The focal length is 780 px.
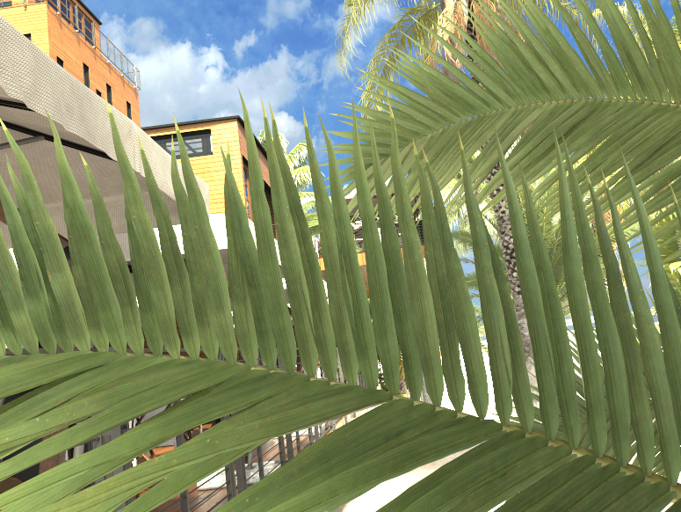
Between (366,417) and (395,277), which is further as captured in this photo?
(395,277)

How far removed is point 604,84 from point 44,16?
31.3m

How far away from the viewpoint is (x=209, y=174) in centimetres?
1959

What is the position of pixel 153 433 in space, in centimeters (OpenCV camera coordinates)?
(-13, 12, 55)

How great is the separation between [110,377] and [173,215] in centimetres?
372

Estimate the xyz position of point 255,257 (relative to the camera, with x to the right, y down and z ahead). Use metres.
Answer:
(-0.08, 0.00, 0.73)

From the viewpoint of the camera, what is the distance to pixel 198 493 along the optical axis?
5.89m

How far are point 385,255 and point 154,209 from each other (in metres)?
0.26

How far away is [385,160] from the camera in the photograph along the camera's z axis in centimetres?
202

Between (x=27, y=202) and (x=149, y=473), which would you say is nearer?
(x=149, y=473)

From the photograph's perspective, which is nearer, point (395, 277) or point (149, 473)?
point (149, 473)

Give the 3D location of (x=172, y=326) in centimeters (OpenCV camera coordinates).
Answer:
(-15, 6, 69)

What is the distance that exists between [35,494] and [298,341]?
22 centimetres

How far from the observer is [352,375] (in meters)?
0.63

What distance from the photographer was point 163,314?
0.70 meters

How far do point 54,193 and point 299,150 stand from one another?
40637 mm

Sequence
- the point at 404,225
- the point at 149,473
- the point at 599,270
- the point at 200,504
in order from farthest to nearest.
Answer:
the point at 200,504 > the point at 404,225 > the point at 599,270 > the point at 149,473

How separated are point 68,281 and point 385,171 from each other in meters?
1.31

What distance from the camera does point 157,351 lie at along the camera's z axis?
2.26 ft

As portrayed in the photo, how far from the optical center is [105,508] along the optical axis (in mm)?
517

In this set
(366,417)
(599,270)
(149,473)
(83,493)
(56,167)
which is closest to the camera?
(83,493)

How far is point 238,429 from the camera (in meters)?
0.51

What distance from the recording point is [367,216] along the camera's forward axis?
27.8 inches
